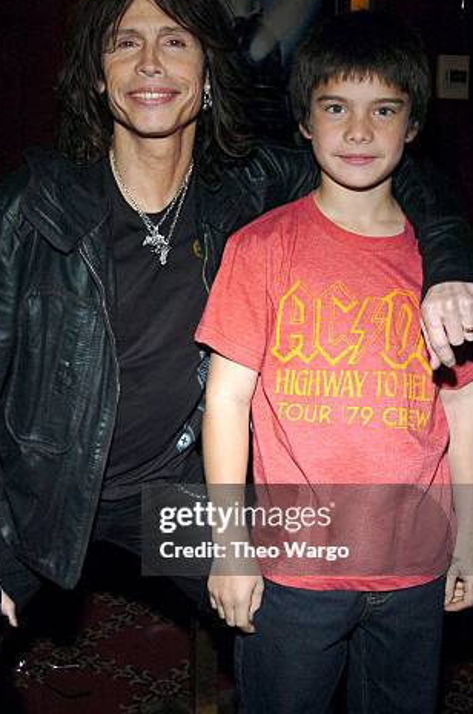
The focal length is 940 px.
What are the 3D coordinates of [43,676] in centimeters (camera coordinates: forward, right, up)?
(277, -57, -95)

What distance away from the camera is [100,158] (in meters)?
1.98

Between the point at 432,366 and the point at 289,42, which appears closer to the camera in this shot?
the point at 432,366

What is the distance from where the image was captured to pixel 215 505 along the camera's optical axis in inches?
65.9

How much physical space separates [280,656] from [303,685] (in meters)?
0.07

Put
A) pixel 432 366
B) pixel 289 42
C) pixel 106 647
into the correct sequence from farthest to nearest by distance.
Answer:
pixel 289 42, pixel 106 647, pixel 432 366

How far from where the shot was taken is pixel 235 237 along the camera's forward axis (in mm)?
1747

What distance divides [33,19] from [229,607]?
3.07 meters

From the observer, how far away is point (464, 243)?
174cm

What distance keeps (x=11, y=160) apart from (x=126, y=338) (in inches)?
92.8

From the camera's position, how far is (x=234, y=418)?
1652 millimetres

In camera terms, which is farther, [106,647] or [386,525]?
[106,647]

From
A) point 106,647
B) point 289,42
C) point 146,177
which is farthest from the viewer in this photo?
point 289,42

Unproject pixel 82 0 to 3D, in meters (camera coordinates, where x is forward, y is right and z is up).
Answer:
(1.97, -0.32, 0.74)

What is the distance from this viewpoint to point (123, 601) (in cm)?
335

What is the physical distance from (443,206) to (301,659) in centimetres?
91

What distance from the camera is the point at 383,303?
1685mm

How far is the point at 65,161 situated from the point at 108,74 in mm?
198

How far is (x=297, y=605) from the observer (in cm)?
166

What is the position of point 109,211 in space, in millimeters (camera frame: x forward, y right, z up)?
(1877, -253, 291)

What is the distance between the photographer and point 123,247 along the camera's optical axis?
1925 mm

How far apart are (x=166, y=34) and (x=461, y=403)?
94 centimetres

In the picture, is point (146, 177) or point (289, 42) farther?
point (289, 42)
